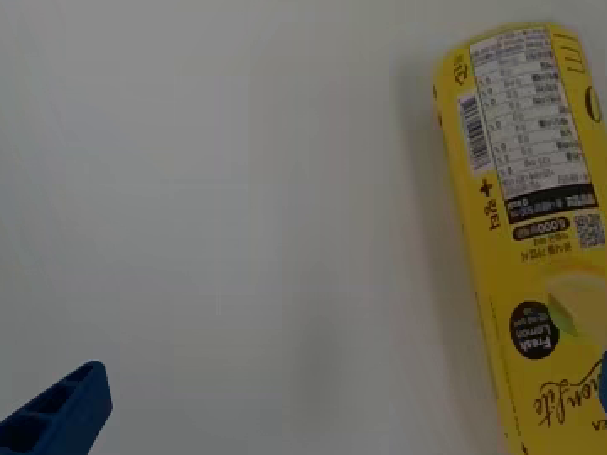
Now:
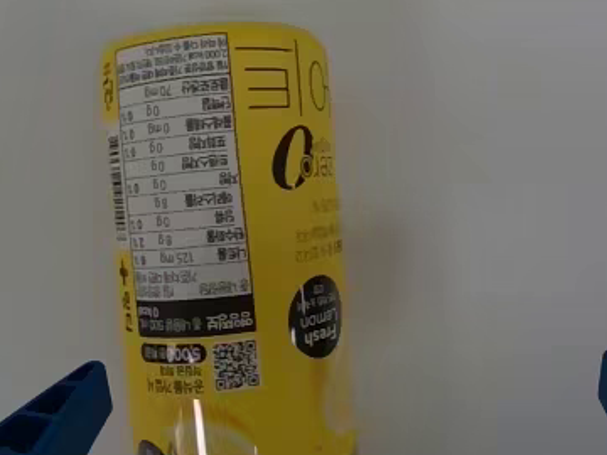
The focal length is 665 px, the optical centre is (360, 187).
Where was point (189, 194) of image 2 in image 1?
[541, 120]
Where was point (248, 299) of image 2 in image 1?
[590, 186]
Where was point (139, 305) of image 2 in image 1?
[508, 203]
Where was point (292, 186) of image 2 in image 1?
[596, 120]
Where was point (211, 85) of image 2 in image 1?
[543, 54]
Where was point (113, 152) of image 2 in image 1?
[469, 110]
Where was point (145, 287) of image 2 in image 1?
[514, 187]
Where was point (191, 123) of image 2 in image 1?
[535, 77]
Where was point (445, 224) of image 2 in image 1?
out of view
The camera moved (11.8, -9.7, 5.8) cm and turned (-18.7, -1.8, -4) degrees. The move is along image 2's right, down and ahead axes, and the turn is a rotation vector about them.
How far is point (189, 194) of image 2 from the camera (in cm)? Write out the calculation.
Match in image 1: (541, 120)
Lens distortion: small
Corrected for the turn = (541, 120) rotated by (18.7, 1.8, 4) degrees = (594, -101)
Shift in x = 594 - 189 = 405 px
Pixels from centre = 594 - 360 = 234 px
Depth = (focal length · move right - pixels from centre · move ahead) / shift = (665 · 11.8 - 234 · 5.8) / 405 = (7847 - 1357.2) / 405 = 6489.8 / 405 = 16.0 cm
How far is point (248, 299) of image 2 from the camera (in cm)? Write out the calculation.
Match in image 1: (590, 186)
Lens distortion: small
Corrected for the turn = (590, 186) rotated by (18.7, 1.8, 4) degrees = (634, -22)
Shift in x = 634 - 248 = 386 px
Pixels from centre = 634 - 360 = 274 px
Depth = (focal length · move right - pixels from centre · move ahead) / shift = (665 · 11.8 - 274 · 5.8) / 386 = (7847 - 1589.2) / 386 = 6257.8 / 386 = 16.2 cm
